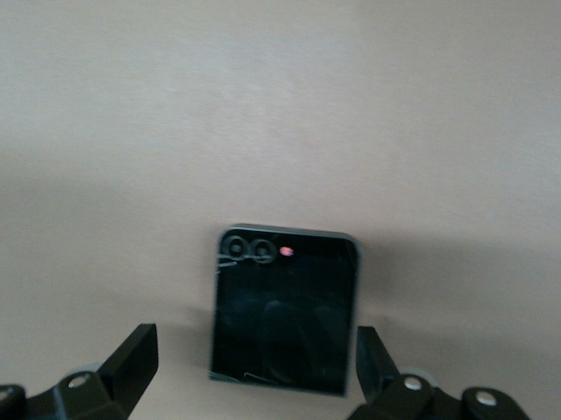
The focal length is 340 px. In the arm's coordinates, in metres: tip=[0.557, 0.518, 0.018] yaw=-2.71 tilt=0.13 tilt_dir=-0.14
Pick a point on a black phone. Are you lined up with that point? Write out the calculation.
Black phone: at (287, 280)
Spot straight below the gripper: (263, 327)
Offset right in the image ≈ 0.013 m
Offset up in the image ≈ 0.025 m
Image right, in the arm's axes = (cos(yaw), sin(yaw)) = (cos(-2.71), sin(-2.71)) = (-0.908, -0.418)
Image up, in the arm's axes = (-sin(yaw), cos(yaw)) = (0.418, -0.908)
Move = offset right × image right + offset up × image up = 0.013 × (-0.908, -0.418) + 0.025 × (0.418, -0.908) = (-0.001, -0.028) m
Target = tip + move = (0.557, 0.518) + (-0.001, -0.028) = (0.556, 0.490) m
Distance to move = √((-0.001)² + (-0.028)²) = 0.028 m
Lined up (within 0.02 m)? 0.028 ≥ 0.02, so no
